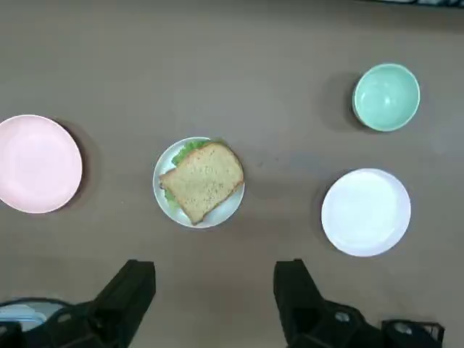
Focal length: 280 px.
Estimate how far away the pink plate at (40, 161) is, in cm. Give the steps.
Actual size ≈ 19.5 cm
Opposite edges: (40, 117), (40, 212)
Apparent size = 212 − 117 = 95 px
Distance = focal length × actual size ÷ apparent size = 280 × 19.5 ÷ 95 = 57.5 cm
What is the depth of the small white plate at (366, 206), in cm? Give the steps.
Actual size ≈ 18.5 cm
Opposite edges: (334, 244), (398, 180)
Apparent size = √((398 − 334)² + (244 − 180)²) = 91 px
Distance = focal length × actual size ÷ apparent size = 280 × 18.5 ÷ 91 = 56.9 cm
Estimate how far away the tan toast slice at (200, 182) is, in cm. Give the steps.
Actual size ≈ 13.8 cm
Opposite edges: (177, 201), (234, 155)
Apparent size = √((234 − 177)² + (201 − 155)²) = 73 px
Distance = focal length × actual size ÷ apparent size = 280 × 13.8 ÷ 73 = 52.9 cm
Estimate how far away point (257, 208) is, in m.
0.59
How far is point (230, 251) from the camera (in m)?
0.60
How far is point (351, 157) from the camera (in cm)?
57.5
